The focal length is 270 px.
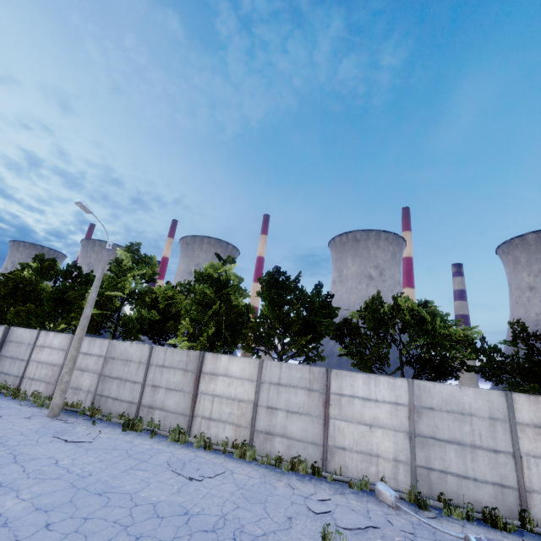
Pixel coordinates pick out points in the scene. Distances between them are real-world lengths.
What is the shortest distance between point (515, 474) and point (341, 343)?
30.0 ft

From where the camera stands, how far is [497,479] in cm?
868

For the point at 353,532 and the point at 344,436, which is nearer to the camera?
the point at 353,532

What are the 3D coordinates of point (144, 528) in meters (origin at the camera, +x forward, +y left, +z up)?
(5.90, 2.76, -5.63)

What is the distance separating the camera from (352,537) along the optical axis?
6.48m

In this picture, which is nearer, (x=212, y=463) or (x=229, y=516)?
(x=229, y=516)

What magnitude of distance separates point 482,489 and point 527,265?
8894 cm

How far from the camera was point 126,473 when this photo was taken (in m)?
8.22

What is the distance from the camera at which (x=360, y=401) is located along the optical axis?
1053 centimetres

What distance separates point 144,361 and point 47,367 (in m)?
7.12

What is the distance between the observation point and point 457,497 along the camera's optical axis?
29.0 ft

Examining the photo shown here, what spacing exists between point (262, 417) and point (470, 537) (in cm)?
714

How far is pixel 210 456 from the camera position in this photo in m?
10.4

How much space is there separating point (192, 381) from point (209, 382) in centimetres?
86

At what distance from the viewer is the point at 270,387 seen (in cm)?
1177

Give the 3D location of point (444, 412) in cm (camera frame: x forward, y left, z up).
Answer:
(966, -621, -506)

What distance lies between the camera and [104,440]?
34.8 feet

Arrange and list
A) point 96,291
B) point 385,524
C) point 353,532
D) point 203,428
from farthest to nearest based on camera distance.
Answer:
point 96,291 → point 203,428 → point 385,524 → point 353,532

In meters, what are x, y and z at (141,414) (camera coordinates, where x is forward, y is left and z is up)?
(13.19, 6.28, -7.03)

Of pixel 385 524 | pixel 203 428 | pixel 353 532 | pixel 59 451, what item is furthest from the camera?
pixel 203 428

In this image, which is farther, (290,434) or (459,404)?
(290,434)

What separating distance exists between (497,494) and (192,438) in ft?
36.9

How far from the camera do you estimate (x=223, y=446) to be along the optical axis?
11.4 m
